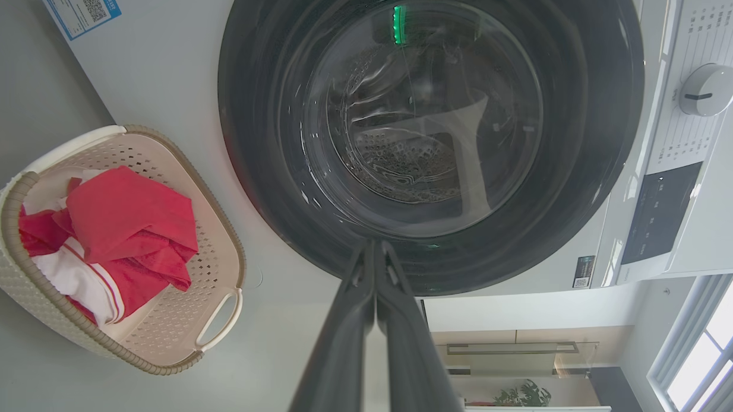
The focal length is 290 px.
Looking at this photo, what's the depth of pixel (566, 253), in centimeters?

Maybe 38.7 cm.

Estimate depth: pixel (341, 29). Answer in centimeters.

The camera is 32.0 cm from pixel (341, 29).

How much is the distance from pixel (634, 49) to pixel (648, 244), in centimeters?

It comes to 27.7 cm.

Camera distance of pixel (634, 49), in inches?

9.5 in or so.

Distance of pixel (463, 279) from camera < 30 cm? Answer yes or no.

No

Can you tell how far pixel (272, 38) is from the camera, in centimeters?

Approximately 29.7 cm.

